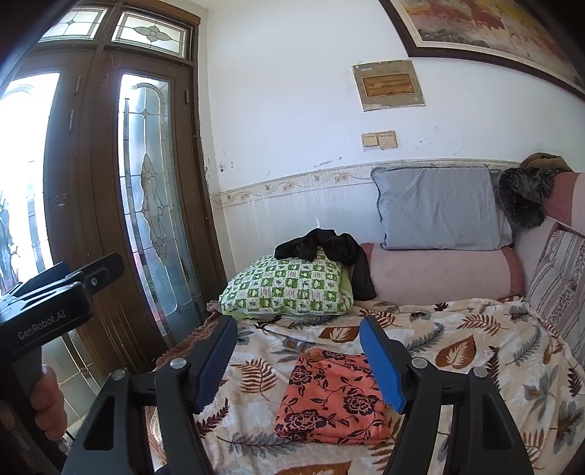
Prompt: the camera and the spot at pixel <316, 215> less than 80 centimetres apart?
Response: No.

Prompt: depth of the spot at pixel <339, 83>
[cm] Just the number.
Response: 89

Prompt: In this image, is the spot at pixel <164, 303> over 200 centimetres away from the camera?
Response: No.

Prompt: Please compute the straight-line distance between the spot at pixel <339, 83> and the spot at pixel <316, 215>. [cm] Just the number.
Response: 75

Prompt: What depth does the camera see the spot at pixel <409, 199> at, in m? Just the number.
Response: 0.85

